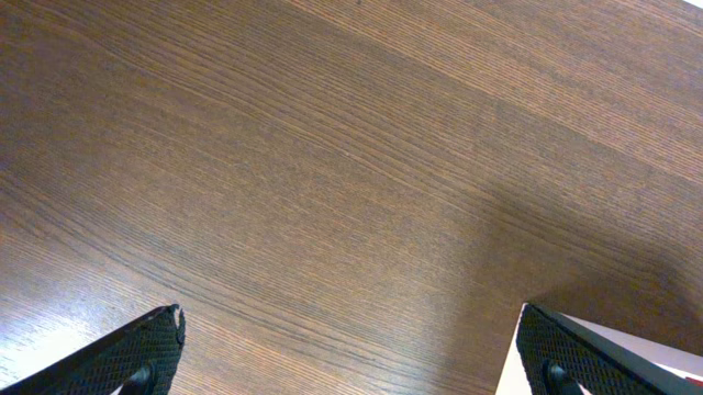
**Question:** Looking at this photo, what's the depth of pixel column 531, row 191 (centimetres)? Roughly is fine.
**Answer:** Roughly 31 cm.

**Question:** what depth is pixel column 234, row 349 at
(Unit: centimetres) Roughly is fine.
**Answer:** Roughly 31 cm.

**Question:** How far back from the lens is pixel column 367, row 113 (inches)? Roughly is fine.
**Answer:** Roughly 12 in.

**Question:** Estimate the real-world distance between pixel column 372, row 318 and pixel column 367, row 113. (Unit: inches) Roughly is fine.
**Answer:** Roughly 7 in.

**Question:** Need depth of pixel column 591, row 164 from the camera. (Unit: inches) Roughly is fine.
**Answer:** Roughly 12 in.

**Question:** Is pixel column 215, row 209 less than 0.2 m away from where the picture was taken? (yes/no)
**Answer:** No.

